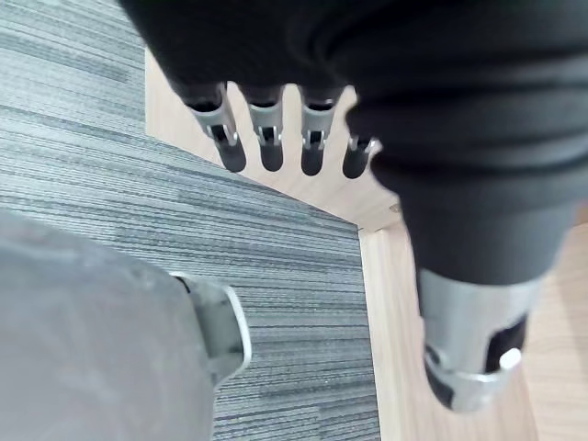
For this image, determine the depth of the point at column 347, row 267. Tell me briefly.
From the lens, the point at column 347, row 267 is about 550 mm away.
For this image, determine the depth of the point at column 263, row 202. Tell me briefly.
From the lens, the point at column 263, row 202 is about 508 mm away.
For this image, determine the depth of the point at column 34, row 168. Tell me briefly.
From the lens, the point at column 34, row 168 is about 365 mm away.
